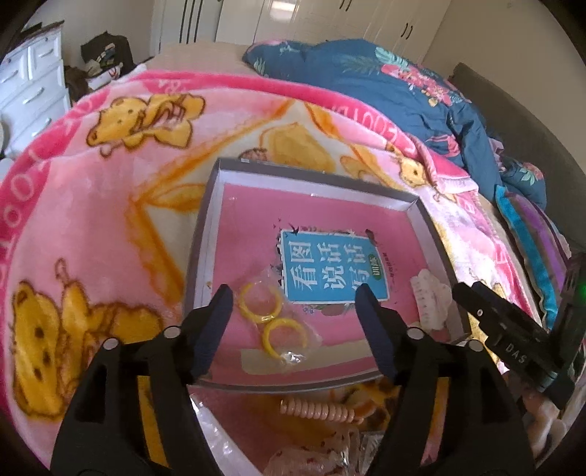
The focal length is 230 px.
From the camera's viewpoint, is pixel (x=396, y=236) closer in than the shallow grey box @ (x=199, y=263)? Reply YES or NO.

NO

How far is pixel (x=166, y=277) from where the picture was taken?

The depth is 18.0 centimetres.

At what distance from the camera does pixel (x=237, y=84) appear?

About 41.7 centimetres.

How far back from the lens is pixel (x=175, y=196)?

Roughly 23.2 centimetres.

